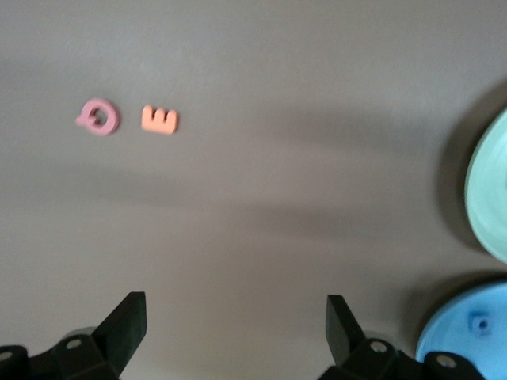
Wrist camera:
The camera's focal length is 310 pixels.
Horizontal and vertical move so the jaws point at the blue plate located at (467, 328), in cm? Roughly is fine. 26 centimeters right, 11 centimeters down.
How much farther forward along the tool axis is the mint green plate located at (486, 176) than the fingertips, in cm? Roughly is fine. 15 centimeters.
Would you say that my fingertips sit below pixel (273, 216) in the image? Yes.
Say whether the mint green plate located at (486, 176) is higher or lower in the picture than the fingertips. Higher.
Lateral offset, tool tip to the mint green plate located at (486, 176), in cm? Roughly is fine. 24 centimeters right.
